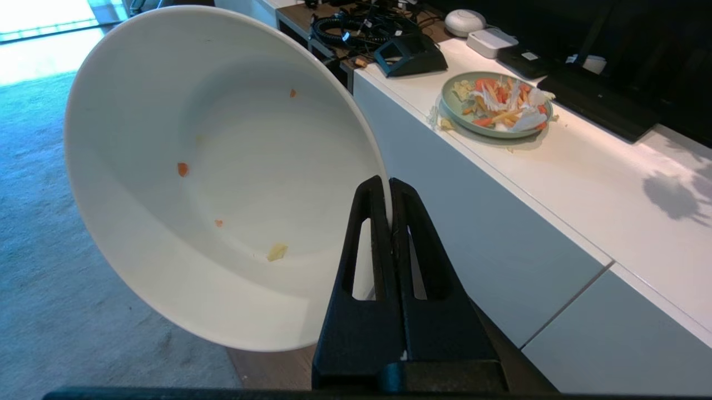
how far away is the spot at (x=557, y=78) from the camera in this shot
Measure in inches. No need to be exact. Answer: The spot at (x=557, y=78) sits about 29 inches away.
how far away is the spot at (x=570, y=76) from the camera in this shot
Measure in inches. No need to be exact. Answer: The spot at (x=570, y=76) sits about 29 inches away.
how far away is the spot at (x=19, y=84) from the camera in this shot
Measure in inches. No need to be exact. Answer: The spot at (x=19, y=84) sits about 56 inches away.
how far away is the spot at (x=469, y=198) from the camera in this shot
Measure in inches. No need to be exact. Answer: The spot at (x=469, y=198) sits about 24 inches away.
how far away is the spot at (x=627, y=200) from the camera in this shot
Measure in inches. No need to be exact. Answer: The spot at (x=627, y=200) sits about 21 inches away.
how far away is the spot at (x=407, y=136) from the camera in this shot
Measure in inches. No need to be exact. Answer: The spot at (x=407, y=136) sits about 28 inches away.
